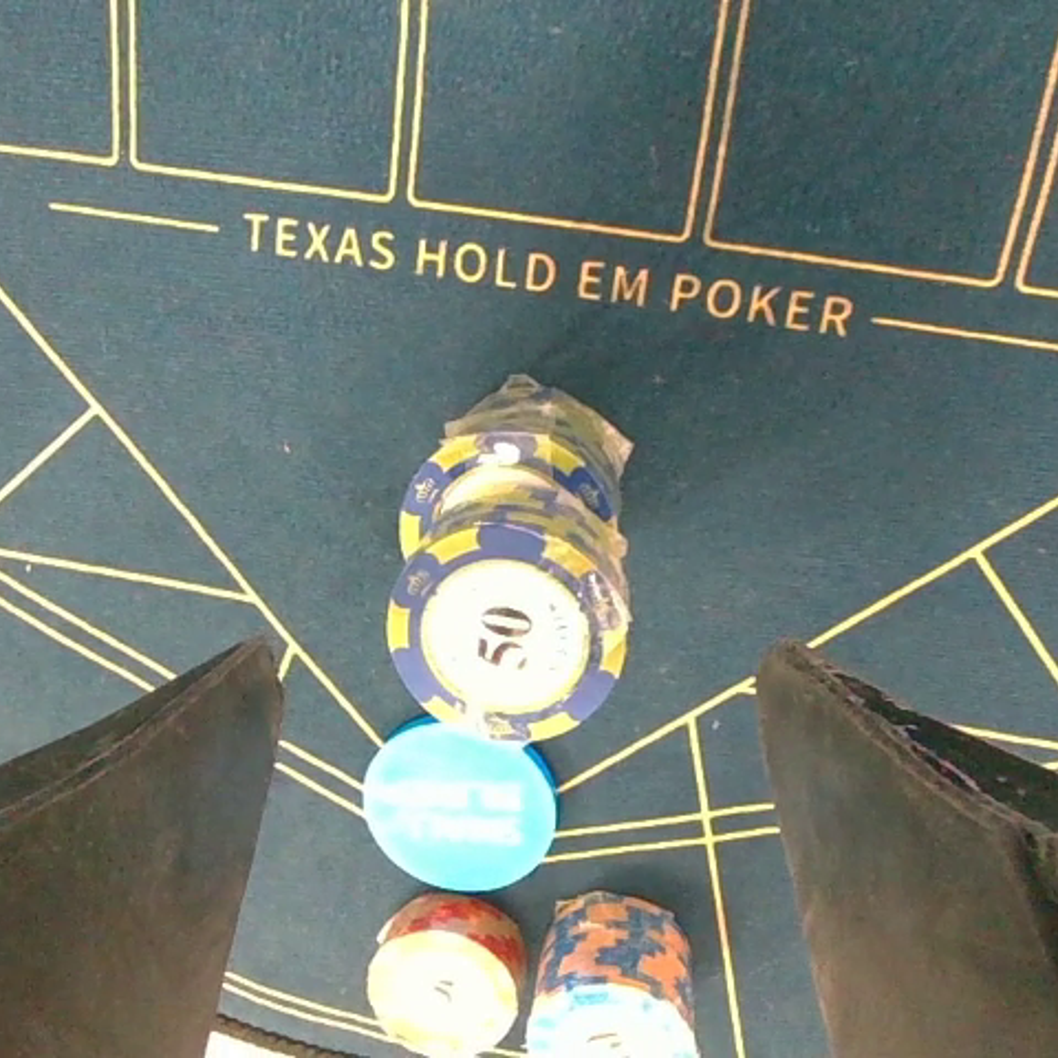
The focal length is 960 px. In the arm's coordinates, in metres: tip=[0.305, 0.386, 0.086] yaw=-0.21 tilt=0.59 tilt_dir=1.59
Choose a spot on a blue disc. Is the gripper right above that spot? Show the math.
Blue disc: at (455, 787)
Going straight down, the gripper lands at: (523, 636)
Gap right in the image ≈ -0.027 m
Gap up in the image ≈ -0.069 m
Image right, in the arm's axes = (cos(yaw), sin(yaw)) = (cos(-0.21), sin(-0.21)) = (0.978, -0.208)
Image up, in the arm's axes = (-sin(yaw), cos(yaw)) = (0.208, 0.978)
Move = gap right × image right + gap up × image up = -0.027 × (0.978, -0.208) + (-0.069) × (0.208, 0.978) = (-0.041, -0.062) m
Goal = tip + move = (0.305, 0.386) + (-0.041, -0.062) = (0.264, 0.324) m
Distance to move = √((-0.041)² + (-0.062)²) = 0.074 m
Lined up (within 0.02 m)? 0.074 ≥ 0.02, so no
